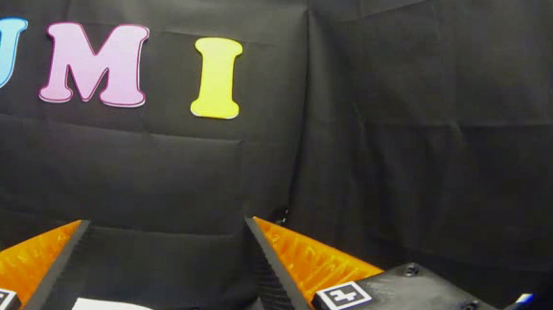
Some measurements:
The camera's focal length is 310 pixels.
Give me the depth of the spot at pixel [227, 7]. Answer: Roughly 100.0cm.
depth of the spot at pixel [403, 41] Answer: Roughly 82.5cm.
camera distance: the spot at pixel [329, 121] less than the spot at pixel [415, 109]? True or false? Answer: False.
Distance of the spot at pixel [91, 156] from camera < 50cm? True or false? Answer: False.
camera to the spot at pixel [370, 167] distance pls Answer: Roughly 95.0cm.
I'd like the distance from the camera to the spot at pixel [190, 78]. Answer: Roughly 98.1cm.
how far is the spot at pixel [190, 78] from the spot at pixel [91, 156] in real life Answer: Roughly 45.8cm.
